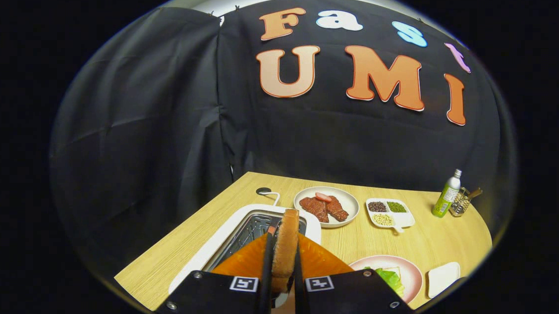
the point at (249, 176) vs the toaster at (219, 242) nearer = toaster at (219, 242)
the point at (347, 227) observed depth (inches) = 15.0
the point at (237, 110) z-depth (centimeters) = 85.9
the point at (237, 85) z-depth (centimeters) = 81.1
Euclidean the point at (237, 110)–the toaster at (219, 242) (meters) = 0.833
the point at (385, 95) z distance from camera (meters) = 0.545
